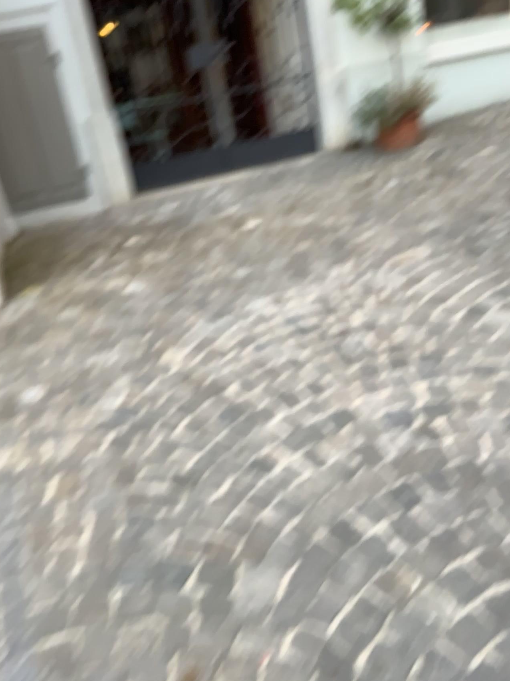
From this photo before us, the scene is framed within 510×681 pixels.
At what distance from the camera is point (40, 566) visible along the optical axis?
1.82 m

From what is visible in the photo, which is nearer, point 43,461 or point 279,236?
point 43,461

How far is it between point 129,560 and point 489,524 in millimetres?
976

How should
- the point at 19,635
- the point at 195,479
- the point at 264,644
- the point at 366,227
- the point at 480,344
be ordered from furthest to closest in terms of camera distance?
1. the point at 366,227
2. the point at 480,344
3. the point at 195,479
4. the point at 19,635
5. the point at 264,644

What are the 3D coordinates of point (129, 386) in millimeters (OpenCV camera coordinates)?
(-509, 187, 2622)

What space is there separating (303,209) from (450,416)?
263 centimetres

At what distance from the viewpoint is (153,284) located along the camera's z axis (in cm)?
359

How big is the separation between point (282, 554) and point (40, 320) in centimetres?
213

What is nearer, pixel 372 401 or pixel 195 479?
pixel 195 479

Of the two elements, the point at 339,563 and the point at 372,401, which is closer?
the point at 339,563

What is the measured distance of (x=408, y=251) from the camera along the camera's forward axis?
3463 mm

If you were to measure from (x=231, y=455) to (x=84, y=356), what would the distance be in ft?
3.50

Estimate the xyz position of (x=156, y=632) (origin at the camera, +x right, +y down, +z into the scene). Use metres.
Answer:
(-0.24, 0.72, 1.58)

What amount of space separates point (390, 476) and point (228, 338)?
1.14 m

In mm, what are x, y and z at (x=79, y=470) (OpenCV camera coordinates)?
(-596, 440, 2181)

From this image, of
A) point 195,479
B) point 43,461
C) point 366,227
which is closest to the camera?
point 195,479

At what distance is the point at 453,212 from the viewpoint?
12.8 ft

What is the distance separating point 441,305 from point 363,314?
0.34 metres

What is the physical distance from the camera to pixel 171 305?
10.8ft

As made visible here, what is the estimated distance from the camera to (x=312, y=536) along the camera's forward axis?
1.80m

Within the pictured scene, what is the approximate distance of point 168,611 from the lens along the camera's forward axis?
1.63 m

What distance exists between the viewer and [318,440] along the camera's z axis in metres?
2.17

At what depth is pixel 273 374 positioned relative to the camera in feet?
8.41
